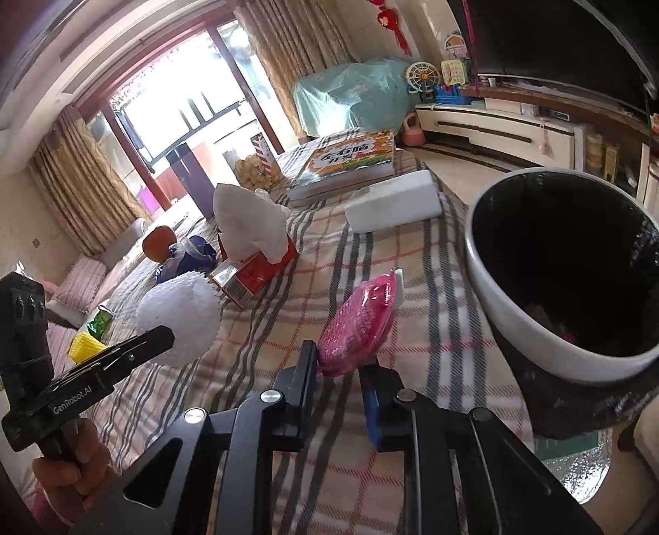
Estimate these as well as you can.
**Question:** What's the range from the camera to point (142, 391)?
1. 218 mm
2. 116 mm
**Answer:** 1

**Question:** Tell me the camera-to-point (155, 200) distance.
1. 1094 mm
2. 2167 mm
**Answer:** 2

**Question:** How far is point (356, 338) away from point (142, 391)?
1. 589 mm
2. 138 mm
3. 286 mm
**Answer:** 3

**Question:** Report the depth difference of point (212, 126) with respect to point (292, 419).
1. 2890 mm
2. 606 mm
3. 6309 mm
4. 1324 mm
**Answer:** 1

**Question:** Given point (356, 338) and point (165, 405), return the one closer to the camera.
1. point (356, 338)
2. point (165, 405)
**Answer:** 1

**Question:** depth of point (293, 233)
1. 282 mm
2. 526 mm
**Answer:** 1

